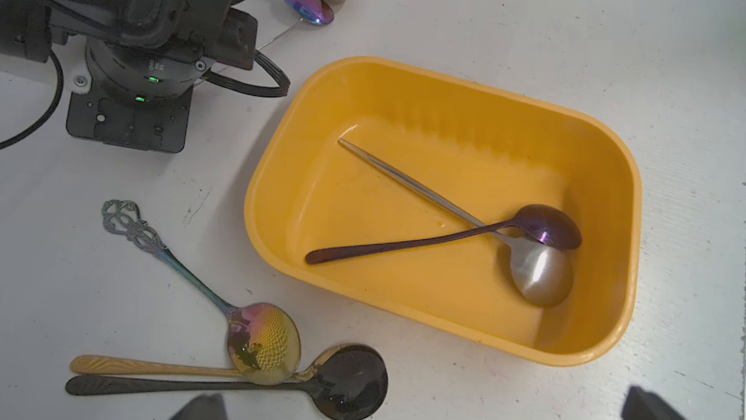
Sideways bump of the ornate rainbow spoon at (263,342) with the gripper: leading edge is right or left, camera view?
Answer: Left.
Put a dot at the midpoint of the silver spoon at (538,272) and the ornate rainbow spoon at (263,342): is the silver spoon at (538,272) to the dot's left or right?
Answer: Right.
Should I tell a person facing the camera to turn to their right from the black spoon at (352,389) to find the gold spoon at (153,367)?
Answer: Yes.
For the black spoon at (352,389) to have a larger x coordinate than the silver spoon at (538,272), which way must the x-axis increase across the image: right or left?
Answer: Left.
